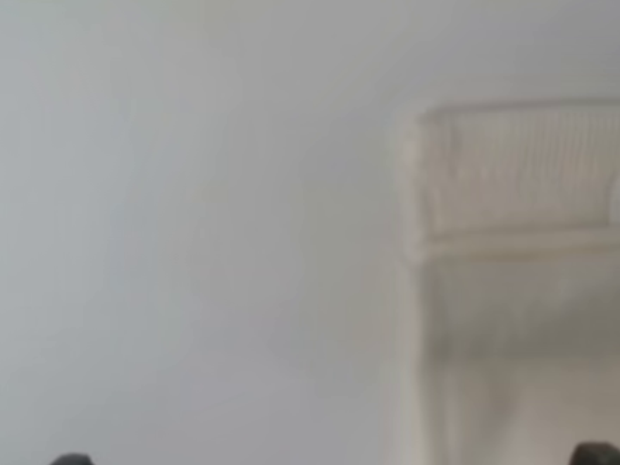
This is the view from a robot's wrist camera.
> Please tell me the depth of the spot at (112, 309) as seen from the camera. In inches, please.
6.8
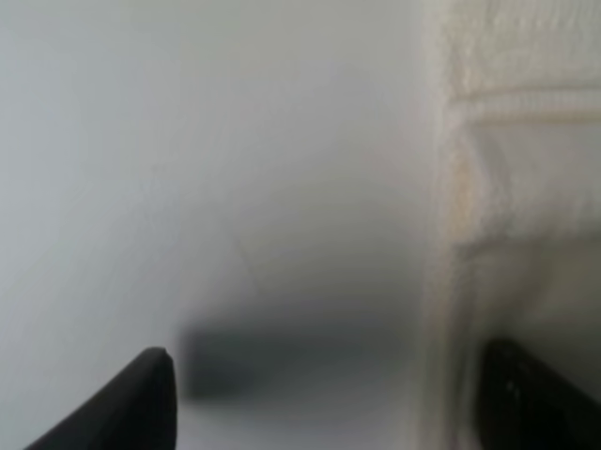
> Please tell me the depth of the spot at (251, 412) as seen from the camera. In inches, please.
4.9
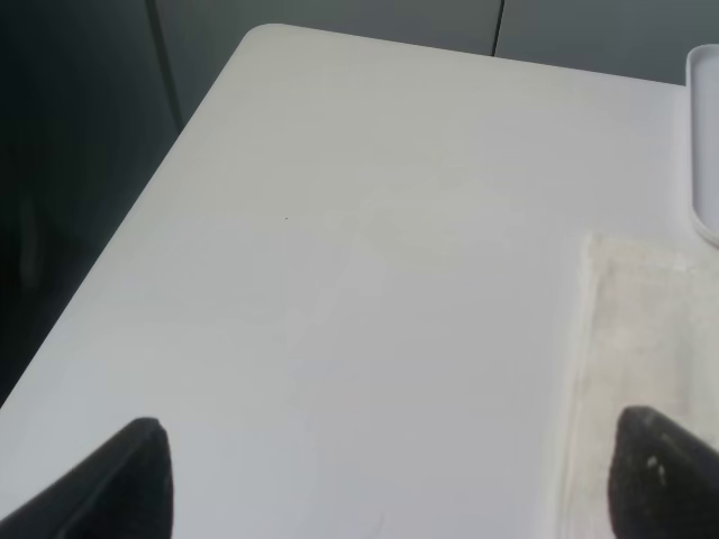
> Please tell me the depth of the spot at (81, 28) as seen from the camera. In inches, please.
30.5
